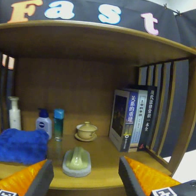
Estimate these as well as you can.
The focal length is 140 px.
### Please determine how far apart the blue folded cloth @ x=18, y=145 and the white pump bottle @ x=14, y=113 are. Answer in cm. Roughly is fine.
19 centimetres

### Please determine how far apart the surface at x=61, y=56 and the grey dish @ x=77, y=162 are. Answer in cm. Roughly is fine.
42 centimetres

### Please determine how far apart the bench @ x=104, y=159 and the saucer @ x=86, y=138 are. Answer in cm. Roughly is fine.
14 centimetres

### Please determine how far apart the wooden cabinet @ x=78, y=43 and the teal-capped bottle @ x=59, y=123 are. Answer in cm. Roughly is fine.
34 centimetres

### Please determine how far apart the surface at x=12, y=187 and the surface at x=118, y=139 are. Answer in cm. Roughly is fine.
46 centimetres

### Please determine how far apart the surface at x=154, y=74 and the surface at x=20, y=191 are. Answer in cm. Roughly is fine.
52 centimetres

